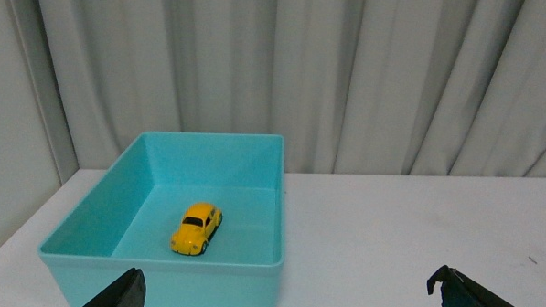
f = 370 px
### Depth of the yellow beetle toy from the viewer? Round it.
Maybe 48 centimeters.

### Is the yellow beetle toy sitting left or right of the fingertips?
Going by the photo, left.

